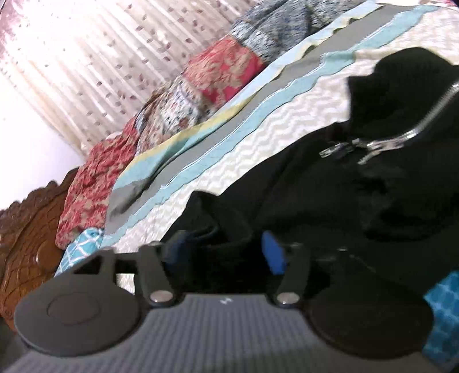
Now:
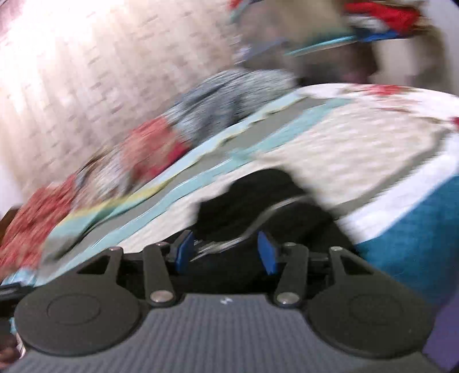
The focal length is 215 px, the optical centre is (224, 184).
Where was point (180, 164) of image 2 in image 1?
[263, 77]
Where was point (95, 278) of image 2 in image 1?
on the gripper
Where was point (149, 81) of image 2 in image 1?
[198, 13]
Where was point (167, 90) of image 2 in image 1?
[219, 18]
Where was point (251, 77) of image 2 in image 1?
out of view
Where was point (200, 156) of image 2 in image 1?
[287, 65]
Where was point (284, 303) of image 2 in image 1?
on the gripper
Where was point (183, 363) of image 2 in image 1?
on the gripper
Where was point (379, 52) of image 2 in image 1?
out of view
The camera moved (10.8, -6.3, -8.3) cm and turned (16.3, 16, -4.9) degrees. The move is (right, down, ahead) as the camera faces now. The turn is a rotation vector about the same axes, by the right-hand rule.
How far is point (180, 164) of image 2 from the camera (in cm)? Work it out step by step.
Same point in image 1: (263, 77)
Lens distortion: too large to triangulate
Depth ≈ 69.9 cm
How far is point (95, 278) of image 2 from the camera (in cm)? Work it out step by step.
Same point in image 1: it moves with the camera, so can't triangulate
Depth ≈ 5.8 cm
